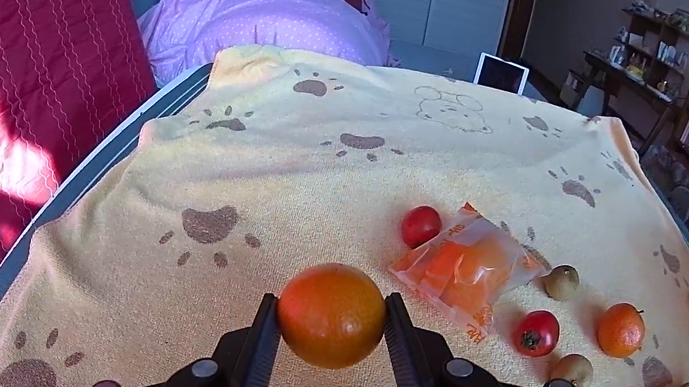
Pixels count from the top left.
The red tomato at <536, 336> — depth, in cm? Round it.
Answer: 17 cm.
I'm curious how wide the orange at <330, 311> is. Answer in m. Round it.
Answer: 0.03 m.
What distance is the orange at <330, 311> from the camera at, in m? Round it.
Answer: 0.10 m.
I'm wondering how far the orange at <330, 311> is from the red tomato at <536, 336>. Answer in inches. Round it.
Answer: 6 in.
